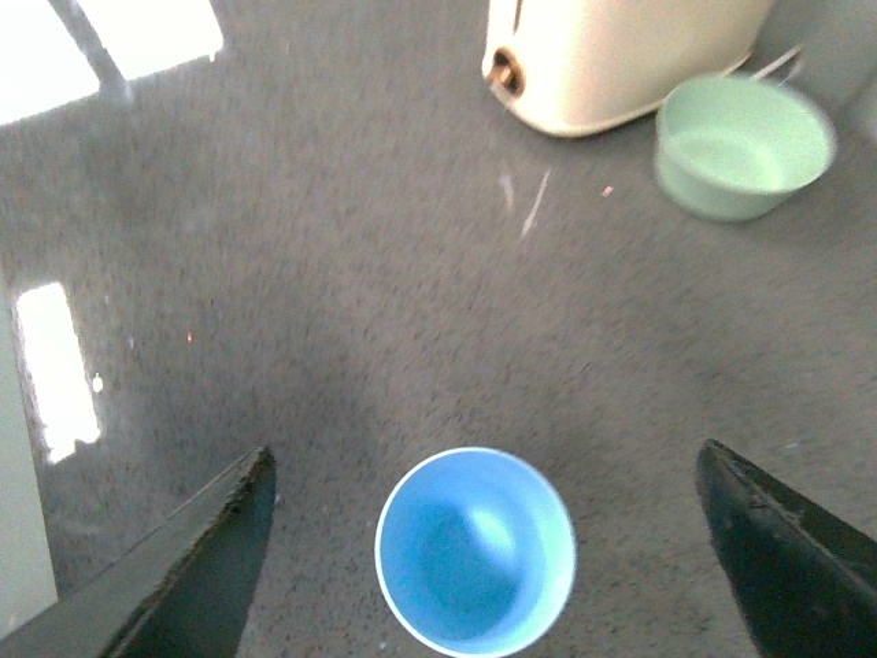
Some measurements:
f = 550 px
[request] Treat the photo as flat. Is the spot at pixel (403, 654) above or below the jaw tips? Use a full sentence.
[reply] The spot at pixel (403, 654) appears below the jaw tips in the photo.
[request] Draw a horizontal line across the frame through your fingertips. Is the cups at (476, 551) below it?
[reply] Yes.
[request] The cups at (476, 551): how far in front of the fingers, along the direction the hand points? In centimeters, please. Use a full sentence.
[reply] Looking down the gripper's axis, the fingertips are behind the cups at (476, 551) by 11.8 cm.
